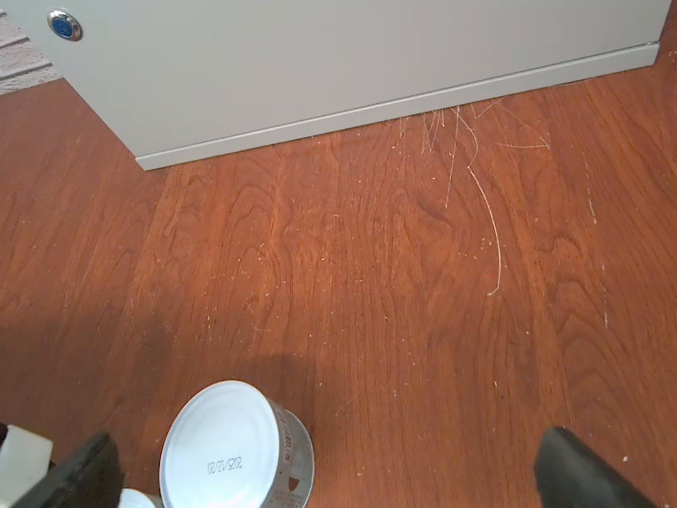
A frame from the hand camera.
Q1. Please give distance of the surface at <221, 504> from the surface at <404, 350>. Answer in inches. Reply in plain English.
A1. Straight-line distance, the surface at <221, 504> to the surface at <404, 350>: 5.7 inches.

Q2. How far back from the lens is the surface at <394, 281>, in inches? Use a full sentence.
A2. Measured from the camera, the surface at <394, 281> is 13.4 inches away.

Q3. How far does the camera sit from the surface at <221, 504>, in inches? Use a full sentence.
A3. The surface at <221, 504> lies at roughly 9.4 inches from the camera.

